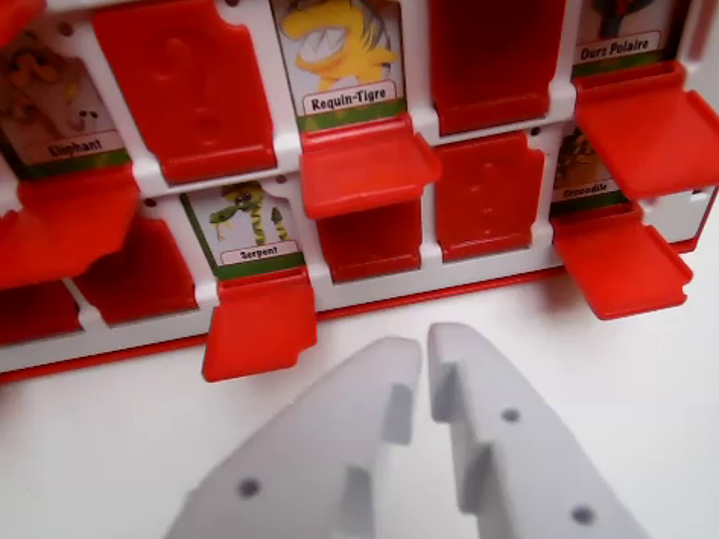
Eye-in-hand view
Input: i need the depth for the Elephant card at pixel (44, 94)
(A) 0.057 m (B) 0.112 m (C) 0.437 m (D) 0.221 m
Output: B
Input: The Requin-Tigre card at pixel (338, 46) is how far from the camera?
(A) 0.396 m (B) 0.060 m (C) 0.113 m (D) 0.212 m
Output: C
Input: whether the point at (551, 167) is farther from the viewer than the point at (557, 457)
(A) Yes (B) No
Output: A
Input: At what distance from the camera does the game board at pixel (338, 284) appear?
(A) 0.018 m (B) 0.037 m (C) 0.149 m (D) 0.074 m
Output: C
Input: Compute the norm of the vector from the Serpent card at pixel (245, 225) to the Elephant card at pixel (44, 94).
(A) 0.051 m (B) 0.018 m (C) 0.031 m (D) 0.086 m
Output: A
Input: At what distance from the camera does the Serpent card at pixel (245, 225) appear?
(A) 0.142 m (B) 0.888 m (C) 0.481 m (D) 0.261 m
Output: A
